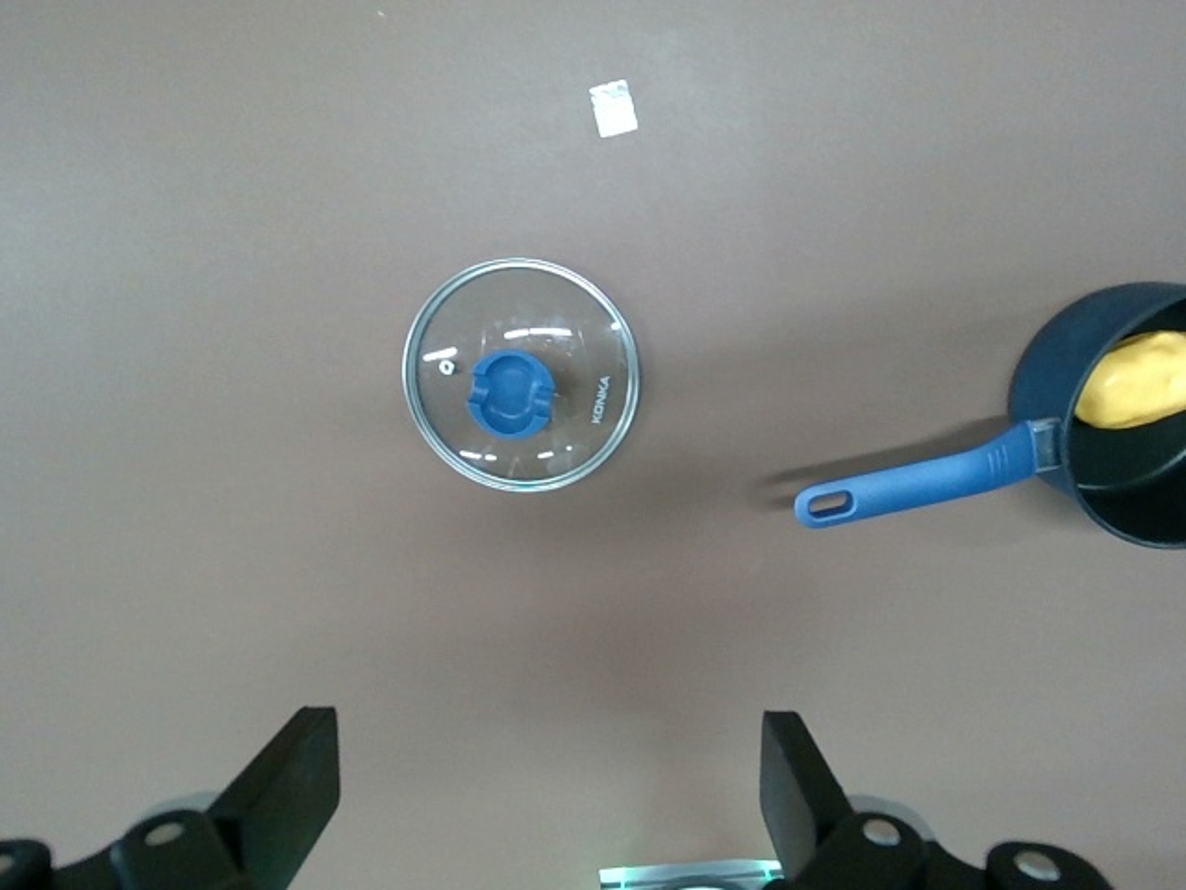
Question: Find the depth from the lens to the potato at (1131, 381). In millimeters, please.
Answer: Close to 482 mm.

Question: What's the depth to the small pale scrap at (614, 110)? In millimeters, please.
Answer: The camera is 475 mm from the small pale scrap at (614, 110).

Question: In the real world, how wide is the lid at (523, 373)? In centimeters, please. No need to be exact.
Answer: roughly 17 cm

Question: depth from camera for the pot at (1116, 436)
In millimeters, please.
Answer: Estimated at 526 mm.

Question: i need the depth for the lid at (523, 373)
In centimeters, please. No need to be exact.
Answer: 48 cm from the camera.

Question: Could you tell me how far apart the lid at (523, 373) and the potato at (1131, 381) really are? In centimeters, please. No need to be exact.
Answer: It comes to 41 cm.

